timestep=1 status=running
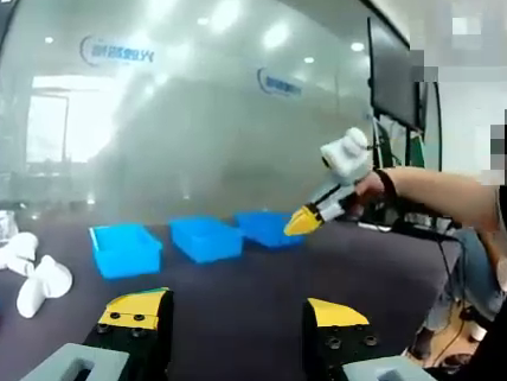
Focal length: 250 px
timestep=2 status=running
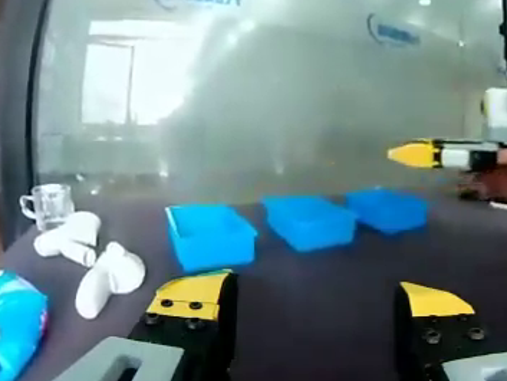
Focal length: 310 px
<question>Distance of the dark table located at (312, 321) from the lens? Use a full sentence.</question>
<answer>The range from the camera to the dark table located at (312, 321) is 30.6 cm.</answer>
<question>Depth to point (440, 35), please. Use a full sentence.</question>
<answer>From where the picture was taken, point (440, 35) is about 88.7 cm away.</answer>
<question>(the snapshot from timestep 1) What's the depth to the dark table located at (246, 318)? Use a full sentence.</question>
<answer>The range from the camera to the dark table located at (246, 318) is 30.2 cm.</answer>
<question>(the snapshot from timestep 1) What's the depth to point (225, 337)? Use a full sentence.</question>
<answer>The depth of point (225, 337) is 25.8 cm.</answer>
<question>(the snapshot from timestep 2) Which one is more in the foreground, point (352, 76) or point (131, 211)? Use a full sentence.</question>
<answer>Comparing how far point (352, 76) and point (131, 211) are from the camera, the nearer is point (131, 211).</answer>
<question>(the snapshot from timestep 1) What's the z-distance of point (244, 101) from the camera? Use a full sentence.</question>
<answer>The distance from the camera to point (244, 101) is 88.5 cm.</answer>
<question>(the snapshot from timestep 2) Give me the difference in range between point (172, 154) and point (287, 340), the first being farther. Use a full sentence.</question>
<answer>Relative to point (287, 340), point (172, 154) is further back by 44.4 cm.</answer>
